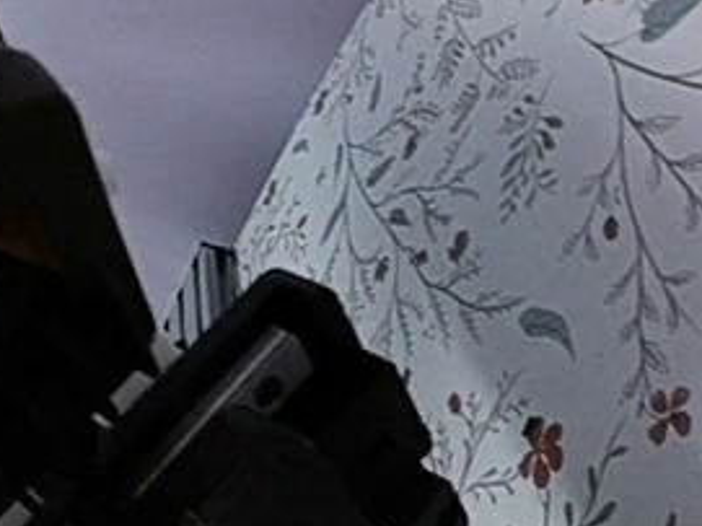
Q1. Is point 566,340 in front of point 685,309, as seen from the camera?
A: Yes
B: No
A1. B

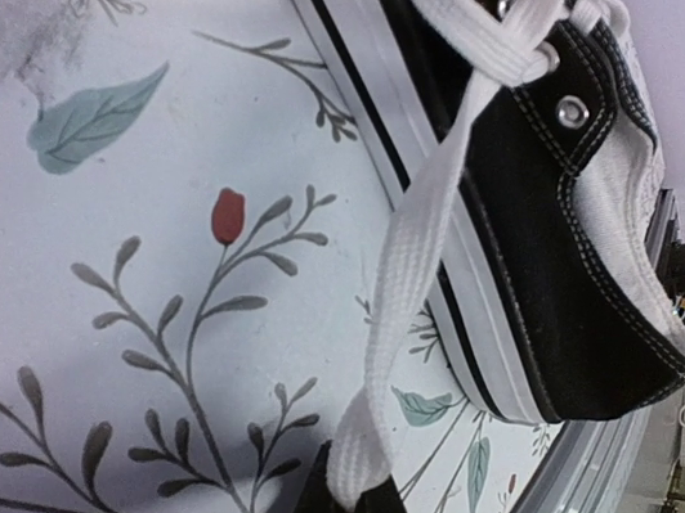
Q2. Is point 79,140 in front of point 487,196, as seen from the camera?
A: Yes
B: No
A2. A

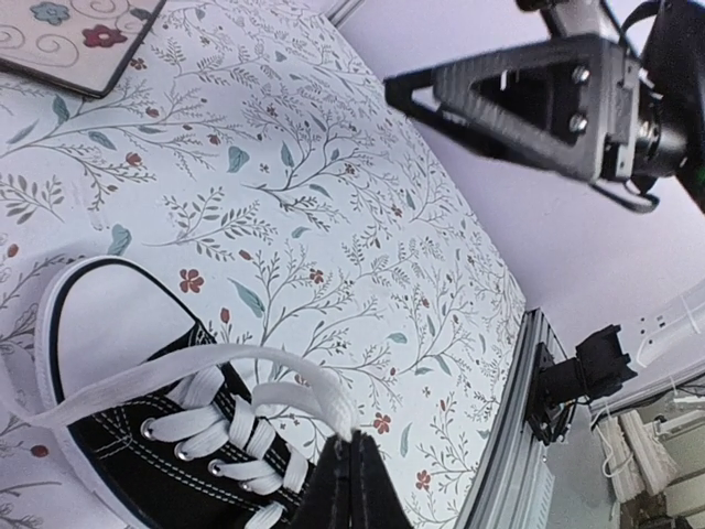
Q3. Is point 64,352 in front of point 489,338, as seen from the camera?
A: Yes
B: No
A3. A

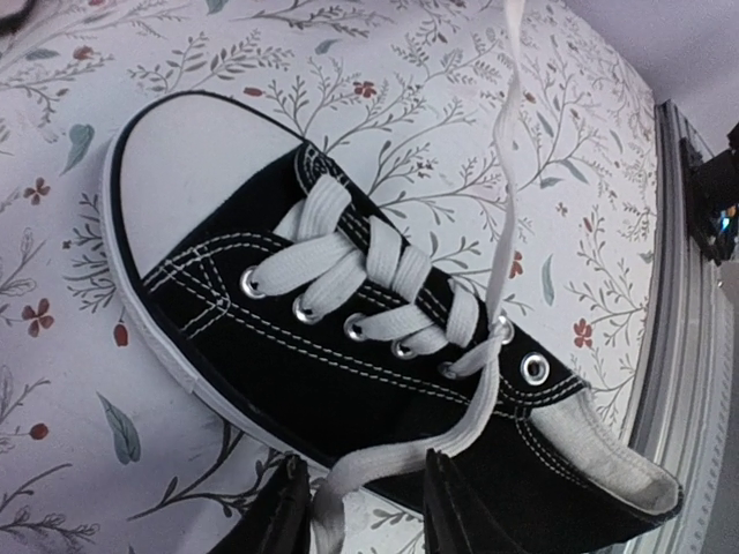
Q4. Is point 465,150 in front of point 28,189, as seen from the camera?
A: No
B: Yes
A4. A

